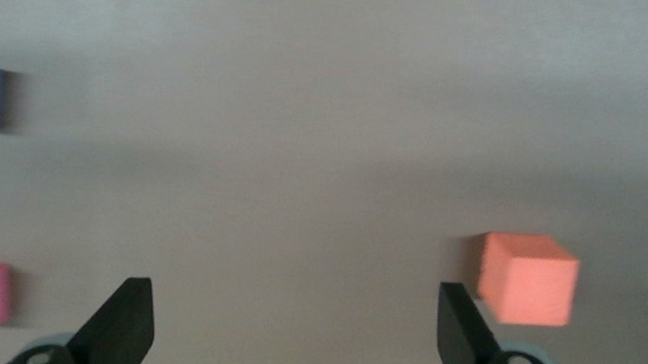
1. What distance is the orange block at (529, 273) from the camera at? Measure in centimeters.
Roughly 42.4 cm.
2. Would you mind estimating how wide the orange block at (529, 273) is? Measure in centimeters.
Looks like 8.3 cm.
